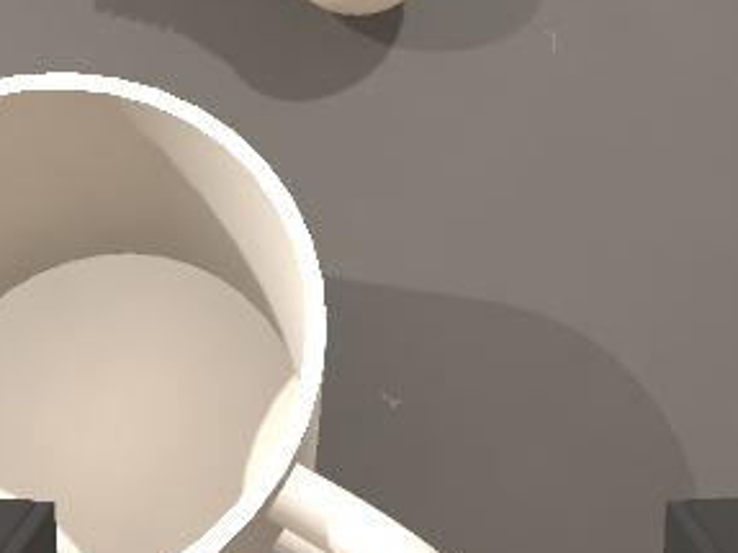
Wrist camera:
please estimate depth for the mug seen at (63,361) 0.242 meters
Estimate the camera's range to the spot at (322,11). 0.283 meters
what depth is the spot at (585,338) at 0.256 meters
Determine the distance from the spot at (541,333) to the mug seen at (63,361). 0.110 meters
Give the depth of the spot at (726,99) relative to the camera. 0.281 meters
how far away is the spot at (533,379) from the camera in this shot 0.251 meters
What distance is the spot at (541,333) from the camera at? 0.255 meters
